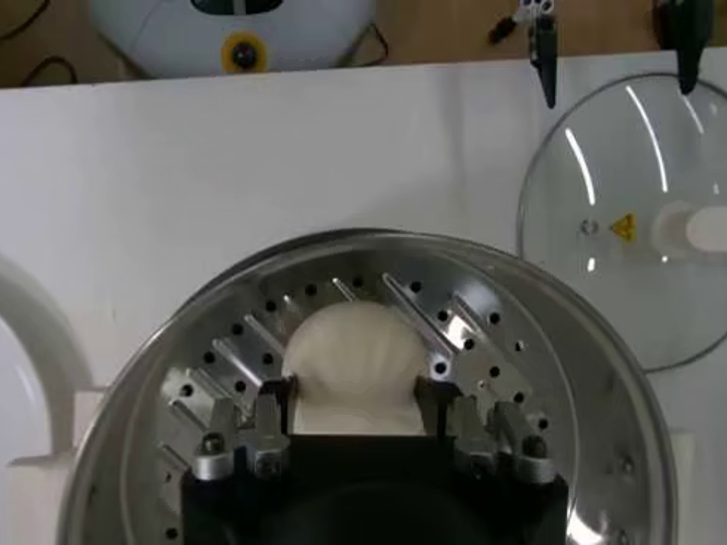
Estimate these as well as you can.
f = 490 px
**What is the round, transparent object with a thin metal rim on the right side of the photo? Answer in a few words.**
A glass pot lid

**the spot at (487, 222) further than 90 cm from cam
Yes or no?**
No.

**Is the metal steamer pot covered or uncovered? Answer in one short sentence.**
The steamer pot is uncovered.

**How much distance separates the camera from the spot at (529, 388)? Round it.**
31 cm.

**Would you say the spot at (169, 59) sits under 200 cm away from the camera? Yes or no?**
Yes.

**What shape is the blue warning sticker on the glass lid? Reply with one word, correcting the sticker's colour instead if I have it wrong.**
Yellow

